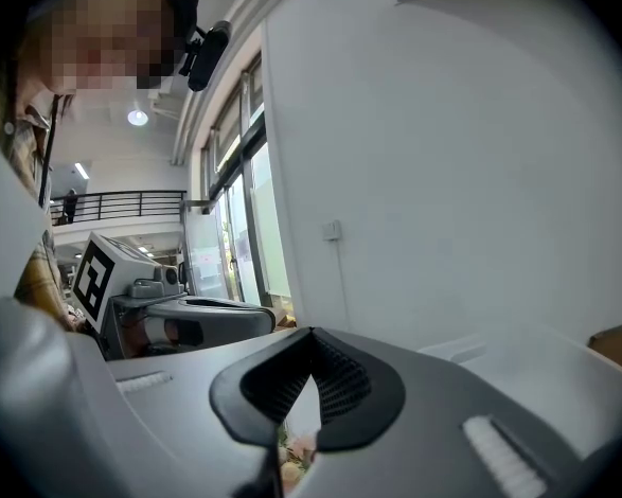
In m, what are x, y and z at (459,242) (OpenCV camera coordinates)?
(0.474, -0.024, 0.401)

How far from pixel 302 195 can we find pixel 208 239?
110.46 inches

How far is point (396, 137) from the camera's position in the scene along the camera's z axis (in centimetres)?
48.9

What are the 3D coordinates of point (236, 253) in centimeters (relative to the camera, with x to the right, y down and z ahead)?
(-114.6, 7.1, 236.2)

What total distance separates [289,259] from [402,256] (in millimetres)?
616

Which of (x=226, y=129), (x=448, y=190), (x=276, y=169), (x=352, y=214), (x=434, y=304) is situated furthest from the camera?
(x=226, y=129)

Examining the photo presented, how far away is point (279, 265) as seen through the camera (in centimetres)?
165.3

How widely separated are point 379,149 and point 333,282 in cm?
61.8

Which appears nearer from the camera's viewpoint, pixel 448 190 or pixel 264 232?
pixel 448 190

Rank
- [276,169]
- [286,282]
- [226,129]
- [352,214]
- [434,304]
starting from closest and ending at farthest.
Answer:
[434,304] → [352,214] → [276,169] → [286,282] → [226,129]

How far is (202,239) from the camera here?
2776 mm

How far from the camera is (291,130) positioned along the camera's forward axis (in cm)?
84.6

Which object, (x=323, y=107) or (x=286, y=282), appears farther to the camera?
(x=286, y=282)

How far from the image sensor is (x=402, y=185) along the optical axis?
1.675ft

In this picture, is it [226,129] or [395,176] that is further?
[226,129]

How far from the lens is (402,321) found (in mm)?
550

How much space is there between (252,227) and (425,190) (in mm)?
1788

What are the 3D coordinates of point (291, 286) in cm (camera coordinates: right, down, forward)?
(-11.7, 22.8, 95.6)

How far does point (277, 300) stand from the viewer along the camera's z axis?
1.788m

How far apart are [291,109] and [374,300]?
1.178 meters

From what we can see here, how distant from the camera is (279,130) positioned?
921mm

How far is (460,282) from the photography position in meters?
0.404

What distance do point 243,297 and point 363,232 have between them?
2336mm
